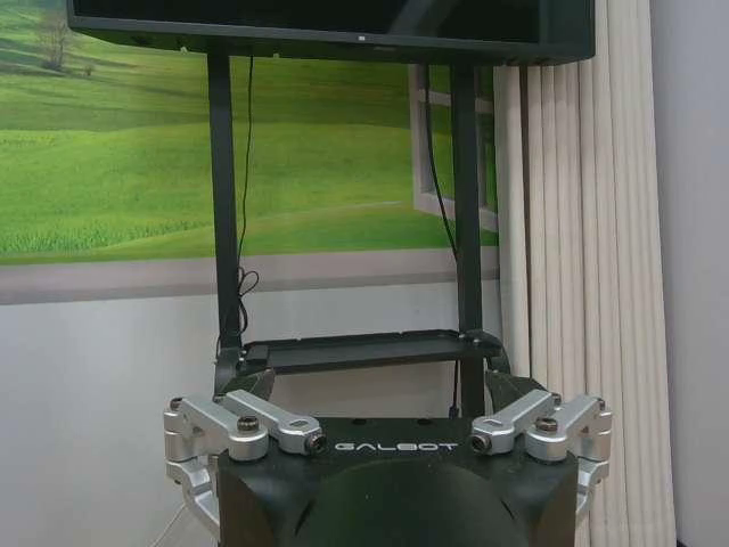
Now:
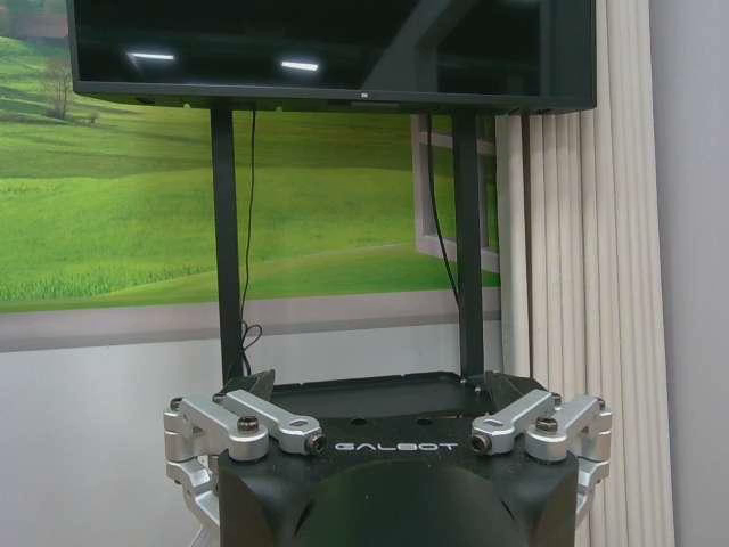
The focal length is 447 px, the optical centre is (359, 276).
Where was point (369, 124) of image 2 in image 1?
[367, 81]
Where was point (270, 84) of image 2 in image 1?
[268, 24]
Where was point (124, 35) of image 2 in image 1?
out of view
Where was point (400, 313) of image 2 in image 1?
[398, 271]
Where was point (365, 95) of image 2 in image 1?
[362, 38]
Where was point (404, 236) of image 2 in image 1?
[403, 194]
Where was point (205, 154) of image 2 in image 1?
[203, 108]
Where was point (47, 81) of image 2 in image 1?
[43, 32]
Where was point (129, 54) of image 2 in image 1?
out of view
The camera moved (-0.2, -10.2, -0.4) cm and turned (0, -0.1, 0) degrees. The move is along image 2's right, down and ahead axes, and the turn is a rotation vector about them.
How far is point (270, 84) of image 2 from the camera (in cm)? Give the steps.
Same point in image 1: (268, 24)
Lens distortion: small
Corrected for the turn = (268, 24) rotated by (0, 0.1, 0) degrees = (269, 24)
Shift in y = 24 − 84 = -60 px
Pixels from centre = 24 − 276 = -252 px
Depth = (focal length × move down − pixels from centre × move ahead) / shift = (447 × (-10.2) − (-252) × (-0.4)) / (-60) = (-4559.4 − 100.8) / (-60) = -4660.2 / (-60) = 77.7 cm
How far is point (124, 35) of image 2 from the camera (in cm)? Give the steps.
Same point in image 1: out of view, so can't triangulate
Depth by eye ≈ 72.4 cm
